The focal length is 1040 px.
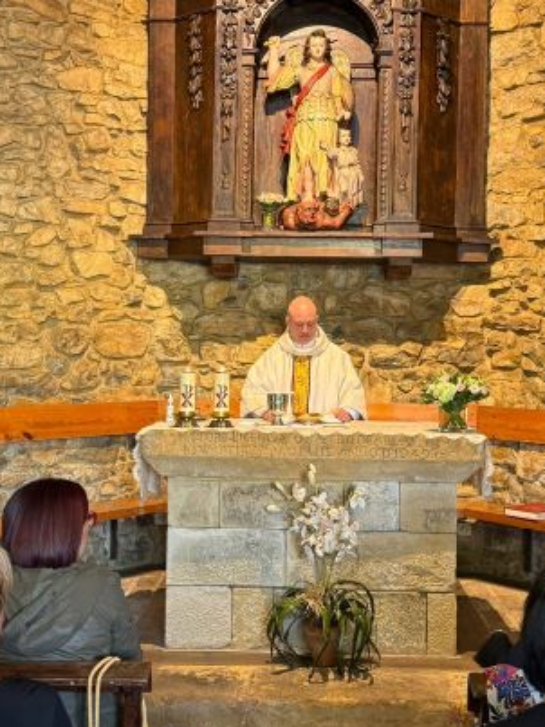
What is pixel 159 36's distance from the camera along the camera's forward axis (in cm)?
778

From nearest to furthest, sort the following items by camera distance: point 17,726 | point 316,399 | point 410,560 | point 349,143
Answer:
point 17,726, point 410,560, point 316,399, point 349,143

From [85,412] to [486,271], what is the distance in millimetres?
3150

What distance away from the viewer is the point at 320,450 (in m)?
5.20

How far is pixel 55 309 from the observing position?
7523mm

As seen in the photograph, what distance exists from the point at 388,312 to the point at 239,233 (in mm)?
1399

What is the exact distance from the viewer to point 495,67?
7.70m

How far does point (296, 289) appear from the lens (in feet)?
26.4

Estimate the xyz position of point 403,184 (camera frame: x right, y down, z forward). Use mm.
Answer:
(933, -1276, 7361)

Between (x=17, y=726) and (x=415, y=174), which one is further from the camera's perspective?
(x=415, y=174)

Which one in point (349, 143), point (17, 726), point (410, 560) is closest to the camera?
point (17, 726)

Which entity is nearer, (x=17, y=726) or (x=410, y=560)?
(x=17, y=726)

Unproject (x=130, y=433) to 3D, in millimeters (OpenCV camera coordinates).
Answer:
(-1053, 519, 7765)

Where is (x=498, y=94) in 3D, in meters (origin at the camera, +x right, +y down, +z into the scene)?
(1.70, -2.01, 7.69)

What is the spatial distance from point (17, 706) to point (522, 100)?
21.1 ft

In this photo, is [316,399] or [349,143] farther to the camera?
[349,143]

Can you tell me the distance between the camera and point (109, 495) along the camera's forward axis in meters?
7.72

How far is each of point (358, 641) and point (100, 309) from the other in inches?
143

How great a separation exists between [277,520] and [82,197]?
340 centimetres

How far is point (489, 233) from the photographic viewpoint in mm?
7697

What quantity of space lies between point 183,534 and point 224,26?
3.93 m

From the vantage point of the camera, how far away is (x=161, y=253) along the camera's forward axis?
7.82 metres

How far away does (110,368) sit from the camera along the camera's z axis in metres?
7.81
